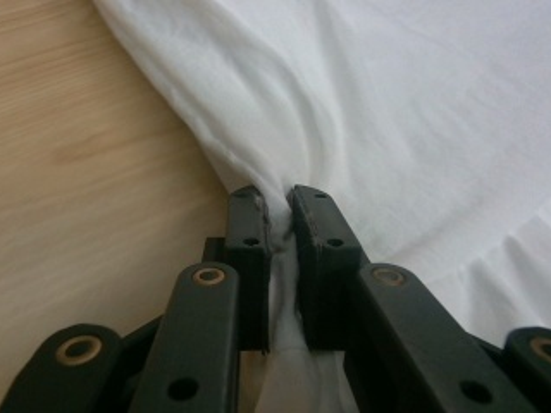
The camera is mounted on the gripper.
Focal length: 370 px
Of the point at (47, 284) and the point at (374, 38), the one nearer the lens is the point at (47, 284).
Between the point at (402, 283) and the point at (185, 26), the greater distance from the camera belongs to the point at (185, 26).
In this photo, of the point at (119, 119) and the point at (439, 26), the one closer to the camera is the point at (119, 119).
The distance from the point at (119, 119) to the point at (47, 284) is 61 millimetres.
The distance separating the point at (374, 38) and the point at (185, 26) is roughly 80 millimetres.
